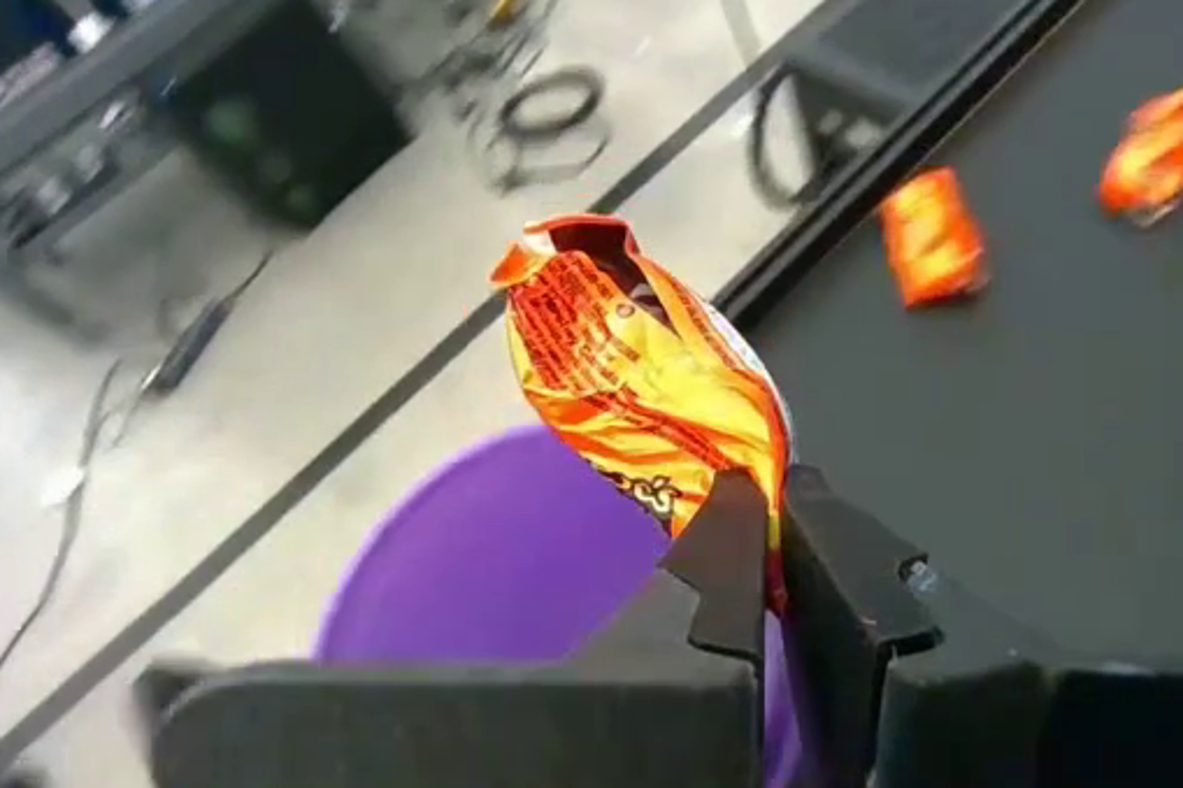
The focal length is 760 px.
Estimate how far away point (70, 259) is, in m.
2.57
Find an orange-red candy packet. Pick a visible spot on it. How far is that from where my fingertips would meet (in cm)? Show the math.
Where the fingertips would meet: pixel (765, 517), depth ≈ 11.0 cm
Orange-red candy packet: pixel (647, 387), depth ≈ 11.1 cm
Ahead = object depth − fingertip depth = 11.1 − 11.0 = 0.1 cm
Right of the fingertips ≈ -1.7 cm
Down from the fingertips ≈ -1.9 cm
Straight-line distance = √(ahead² + right² + down²) = √(0.1² + (-1.7)² + (-1.9)²) = 2.6 cm
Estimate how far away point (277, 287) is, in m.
2.12
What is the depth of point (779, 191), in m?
1.56
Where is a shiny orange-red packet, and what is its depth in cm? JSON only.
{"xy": [1158, 159], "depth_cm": 35.6}
